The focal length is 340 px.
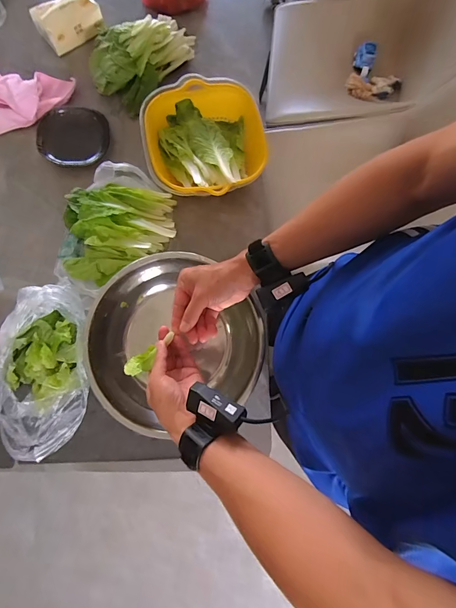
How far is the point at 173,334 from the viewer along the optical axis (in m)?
0.526

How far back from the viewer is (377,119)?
1.033m

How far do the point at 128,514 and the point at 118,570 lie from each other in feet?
0.502

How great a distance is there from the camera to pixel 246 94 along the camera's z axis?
651mm

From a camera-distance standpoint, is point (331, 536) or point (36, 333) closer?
point (331, 536)

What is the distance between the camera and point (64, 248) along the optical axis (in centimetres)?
64.7

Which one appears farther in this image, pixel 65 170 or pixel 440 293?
pixel 65 170

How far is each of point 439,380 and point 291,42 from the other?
152.8cm

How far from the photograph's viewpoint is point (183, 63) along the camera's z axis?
28.59 inches

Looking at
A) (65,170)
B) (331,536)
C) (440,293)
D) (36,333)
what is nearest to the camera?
(440,293)

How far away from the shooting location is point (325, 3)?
1.133 m

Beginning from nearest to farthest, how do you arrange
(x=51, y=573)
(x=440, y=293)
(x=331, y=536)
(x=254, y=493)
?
1. (x=440, y=293)
2. (x=331, y=536)
3. (x=254, y=493)
4. (x=51, y=573)

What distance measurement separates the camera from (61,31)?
677 millimetres

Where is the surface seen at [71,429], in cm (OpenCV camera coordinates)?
(-27.3, 21.1, 60.6)

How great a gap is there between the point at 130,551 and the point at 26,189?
4.054 ft

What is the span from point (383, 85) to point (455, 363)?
121.1 centimetres

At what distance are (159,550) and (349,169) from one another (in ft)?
4.687

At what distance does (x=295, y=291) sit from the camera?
47.1cm

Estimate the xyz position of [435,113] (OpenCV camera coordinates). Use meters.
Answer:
(0.575, -0.535, 0.942)

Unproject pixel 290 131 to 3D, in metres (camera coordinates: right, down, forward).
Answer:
(0.194, -0.552, 1.048)

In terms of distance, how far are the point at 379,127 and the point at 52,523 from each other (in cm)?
171.7

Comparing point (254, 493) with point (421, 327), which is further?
point (254, 493)

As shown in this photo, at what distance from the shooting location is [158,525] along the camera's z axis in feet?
4.371
